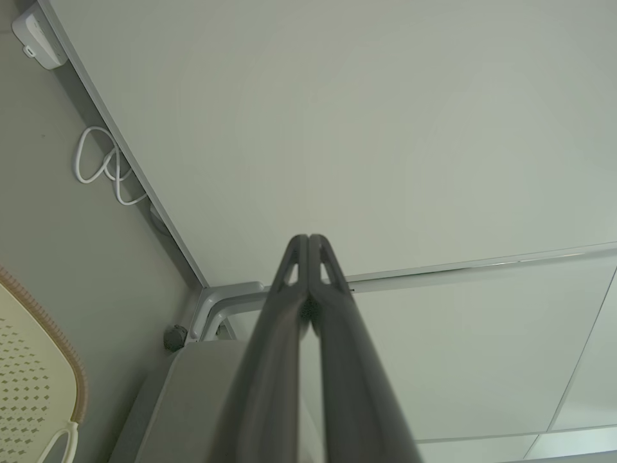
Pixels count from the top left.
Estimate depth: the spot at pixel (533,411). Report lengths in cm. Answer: 133.3 cm
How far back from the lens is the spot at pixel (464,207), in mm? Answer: 740 mm
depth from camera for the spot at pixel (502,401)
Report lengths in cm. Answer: 128.3 cm
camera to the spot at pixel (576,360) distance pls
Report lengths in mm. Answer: 1092 mm
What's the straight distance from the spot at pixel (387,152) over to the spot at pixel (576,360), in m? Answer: 1.118 m
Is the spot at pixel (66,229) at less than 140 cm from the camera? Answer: yes
